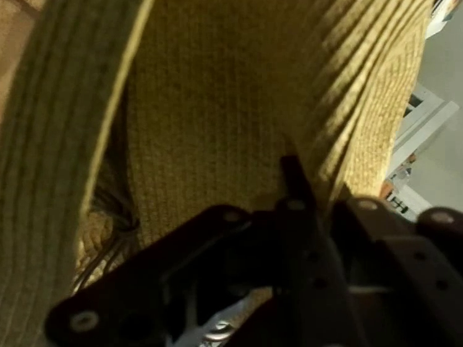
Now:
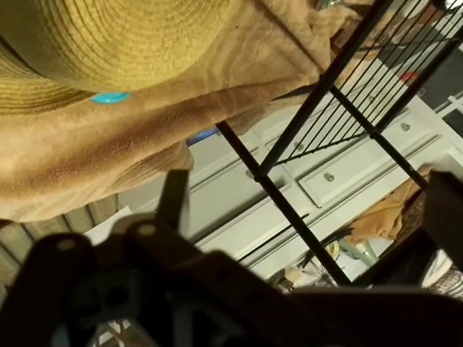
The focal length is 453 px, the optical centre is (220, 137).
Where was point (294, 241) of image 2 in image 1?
hidden
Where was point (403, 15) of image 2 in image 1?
hidden
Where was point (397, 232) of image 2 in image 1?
hidden
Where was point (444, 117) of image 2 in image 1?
hidden
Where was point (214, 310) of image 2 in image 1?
on the gripper
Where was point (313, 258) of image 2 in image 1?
hidden
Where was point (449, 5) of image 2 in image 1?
hidden
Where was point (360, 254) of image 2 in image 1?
hidden
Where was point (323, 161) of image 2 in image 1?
hidden
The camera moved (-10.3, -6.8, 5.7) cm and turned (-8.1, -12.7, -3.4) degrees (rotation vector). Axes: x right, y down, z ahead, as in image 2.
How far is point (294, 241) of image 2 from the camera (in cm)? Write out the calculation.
In image 1: hidden, so can't triangulate
Depth by eye ≈ 169.7 cm
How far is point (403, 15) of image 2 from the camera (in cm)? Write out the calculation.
In image 1: hidden, so can't triangulate
Depth by eye ≈ 57.2 cm
